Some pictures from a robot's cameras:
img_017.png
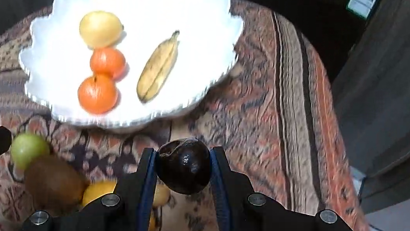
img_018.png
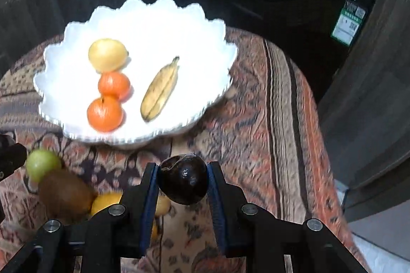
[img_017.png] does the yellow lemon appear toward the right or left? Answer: Left
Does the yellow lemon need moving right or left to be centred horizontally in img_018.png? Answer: Right
